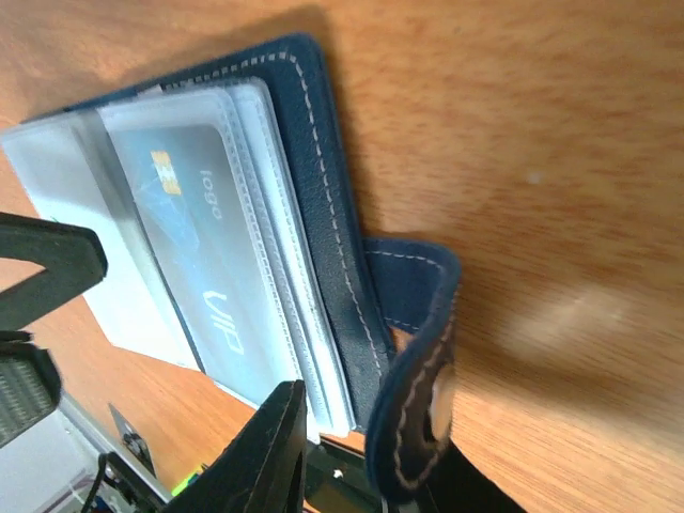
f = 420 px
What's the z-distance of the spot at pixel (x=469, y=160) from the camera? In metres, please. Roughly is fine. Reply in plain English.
The range from the camera to the spot at pixel (x=469, y=160) is 0.07 metres.

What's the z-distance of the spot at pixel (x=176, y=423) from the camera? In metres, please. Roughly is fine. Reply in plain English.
The range from the camera to the spot at pixel (x=176, y=423) is 0.26 metres.

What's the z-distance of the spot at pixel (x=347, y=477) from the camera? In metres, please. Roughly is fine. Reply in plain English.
The range from the camera to the spot at pixel (x=347, y=477) is 0.14 metres.

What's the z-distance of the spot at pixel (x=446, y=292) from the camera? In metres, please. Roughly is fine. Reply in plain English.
The range from the camera to the spot at pixel (x=446, y=292) is 0.07 metres.

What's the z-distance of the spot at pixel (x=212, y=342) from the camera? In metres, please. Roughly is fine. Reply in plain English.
The range from the camera to the spot at pixel (x=212, y=342) is 0.13 metres.

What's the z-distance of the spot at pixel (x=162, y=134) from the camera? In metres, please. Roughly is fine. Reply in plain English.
The range from the camera to the spot at pixel (x=162, y=134) is 0.09 metres.

